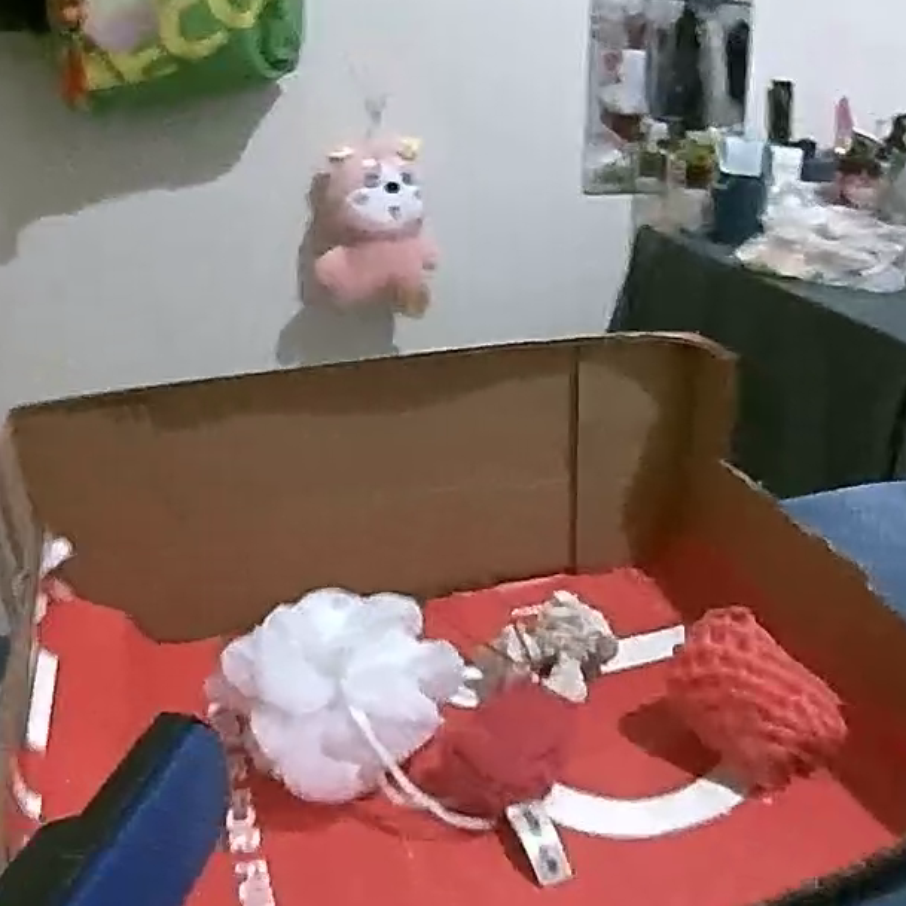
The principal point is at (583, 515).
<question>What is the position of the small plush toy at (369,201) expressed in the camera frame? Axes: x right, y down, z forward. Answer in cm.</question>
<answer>(-28.7, -36.3, 119.4)</answer>
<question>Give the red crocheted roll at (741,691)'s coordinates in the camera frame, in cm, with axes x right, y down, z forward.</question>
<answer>(6.6, 9.2, 36.7)</answer>
